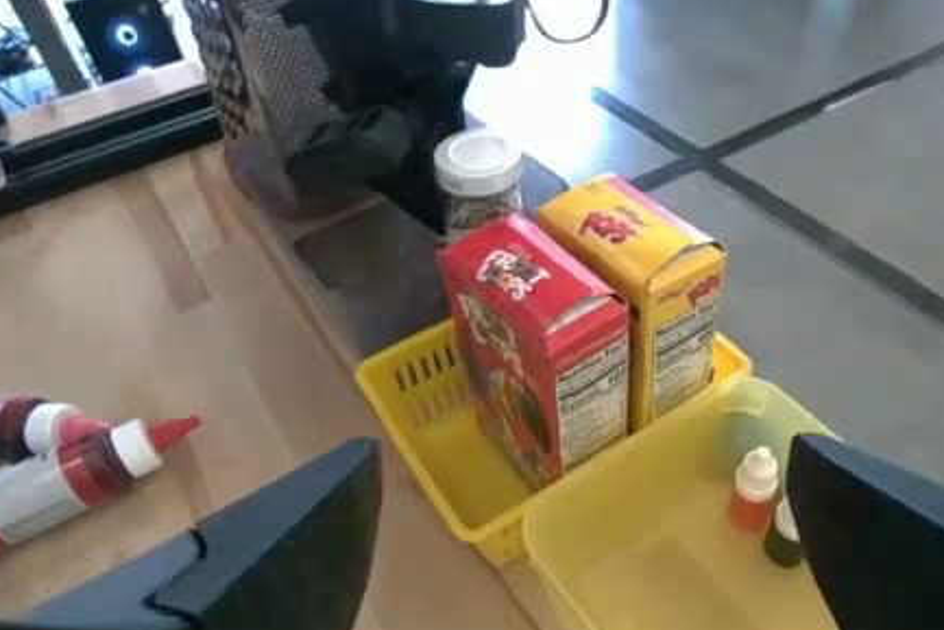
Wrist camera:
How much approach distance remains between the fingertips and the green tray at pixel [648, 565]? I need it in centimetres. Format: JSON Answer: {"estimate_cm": 16.5}
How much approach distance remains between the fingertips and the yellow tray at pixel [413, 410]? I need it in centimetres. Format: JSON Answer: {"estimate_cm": 23.2}
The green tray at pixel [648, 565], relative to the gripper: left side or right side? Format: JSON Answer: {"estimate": "right"}
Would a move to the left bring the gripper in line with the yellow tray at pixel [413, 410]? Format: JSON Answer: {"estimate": true}
